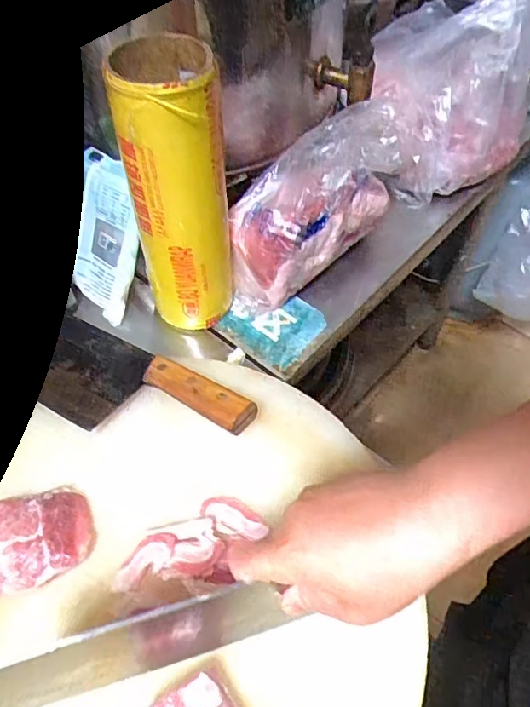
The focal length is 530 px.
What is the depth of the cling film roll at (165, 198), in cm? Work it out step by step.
Opposite edges: (152, 35), (210, 328)
Actual size ≈ 27.5 cm
Size in pixels = √((210 - 152)² + (328 - 35)²) = 299 px
Depth = focal length × actual size / size in pixels = 530 × 27.5 / 299 = 48.7 cm
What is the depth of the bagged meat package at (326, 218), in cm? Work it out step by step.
Opposite edges: (234, 273), (399, 133)
Actual size ≈ 23.2 cm
Size in pixels = √((399 - 234)² + (273 - 133)²) = 216 px
Depth = focal length × actual size / size in pixels = 530 × 23.2 / 216 = 56.9 cm
